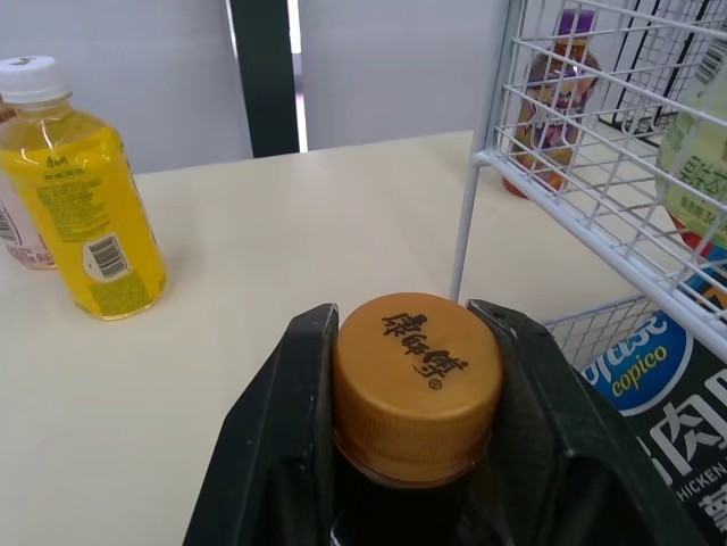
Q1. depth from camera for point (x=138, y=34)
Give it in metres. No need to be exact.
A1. Point (x=138, y=34) has a depth from the camera of 0.53 m.

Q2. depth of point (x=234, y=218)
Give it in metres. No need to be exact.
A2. Point (x=234, y=218) appears at a camera distance of 0.39 m.

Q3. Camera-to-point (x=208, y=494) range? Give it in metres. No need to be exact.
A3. The range from the camera to point (x=208, y=494) is 0.06 m.

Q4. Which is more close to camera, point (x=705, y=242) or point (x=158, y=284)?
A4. Checking point (x=705, y=242) against point (x=158, y=284), the one with less depth is point (x=705, y=242).

